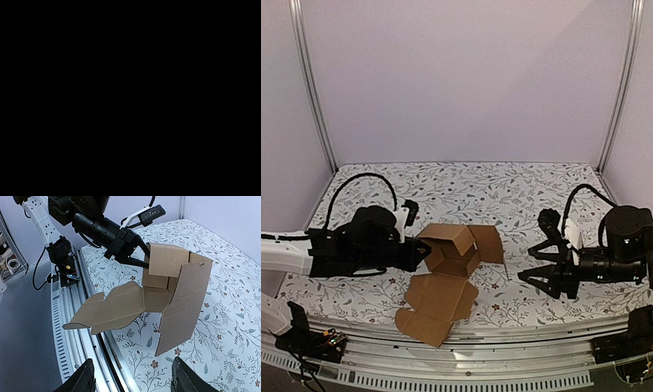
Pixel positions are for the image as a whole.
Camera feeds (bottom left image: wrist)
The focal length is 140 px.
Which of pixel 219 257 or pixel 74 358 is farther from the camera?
pixel 219 257

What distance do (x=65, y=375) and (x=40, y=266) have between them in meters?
0.569

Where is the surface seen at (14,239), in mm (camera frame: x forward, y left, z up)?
(495, 586, 268)

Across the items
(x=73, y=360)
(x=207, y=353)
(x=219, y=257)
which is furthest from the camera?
(x=219, y=257)

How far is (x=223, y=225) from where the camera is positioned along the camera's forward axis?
1.878 ft

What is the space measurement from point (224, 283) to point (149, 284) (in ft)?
1.008

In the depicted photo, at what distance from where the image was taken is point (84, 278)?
0.503 metres

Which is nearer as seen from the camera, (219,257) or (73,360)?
(73,360)

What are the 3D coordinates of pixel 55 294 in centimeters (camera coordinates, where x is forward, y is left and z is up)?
(46.3, 27.6, -0.5)

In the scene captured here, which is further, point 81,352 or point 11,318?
point 11,318

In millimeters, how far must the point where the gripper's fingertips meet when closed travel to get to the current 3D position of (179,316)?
70

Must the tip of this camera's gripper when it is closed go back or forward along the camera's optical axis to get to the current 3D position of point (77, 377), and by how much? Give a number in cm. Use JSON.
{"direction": "back", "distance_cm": 2.8}

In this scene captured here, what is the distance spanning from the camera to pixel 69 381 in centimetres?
6.1

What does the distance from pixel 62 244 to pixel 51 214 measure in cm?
20.4

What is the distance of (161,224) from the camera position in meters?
0.749

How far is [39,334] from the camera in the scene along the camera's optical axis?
360 mm

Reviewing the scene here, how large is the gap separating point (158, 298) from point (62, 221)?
263mm

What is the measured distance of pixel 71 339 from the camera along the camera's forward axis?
34.7 centimetres

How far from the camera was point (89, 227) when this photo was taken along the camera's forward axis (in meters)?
0.248

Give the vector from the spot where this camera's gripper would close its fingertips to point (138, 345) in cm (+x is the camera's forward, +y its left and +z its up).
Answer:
(23.1, -1.8, -7.4)

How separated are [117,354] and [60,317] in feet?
0.708

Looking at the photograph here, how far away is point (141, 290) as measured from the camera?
0.981ft

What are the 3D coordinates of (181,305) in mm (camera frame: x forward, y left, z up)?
(128, -49, -12)

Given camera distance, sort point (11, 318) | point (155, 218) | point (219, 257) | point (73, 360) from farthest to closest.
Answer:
point (219, 257), point (11, 318), point (73, 360), point (155, 218)

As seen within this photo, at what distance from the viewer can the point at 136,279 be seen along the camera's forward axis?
470 mm

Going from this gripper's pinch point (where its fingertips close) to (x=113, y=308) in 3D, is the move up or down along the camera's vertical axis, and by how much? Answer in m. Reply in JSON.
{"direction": "up", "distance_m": 0.023}

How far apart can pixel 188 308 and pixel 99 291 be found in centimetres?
35.7
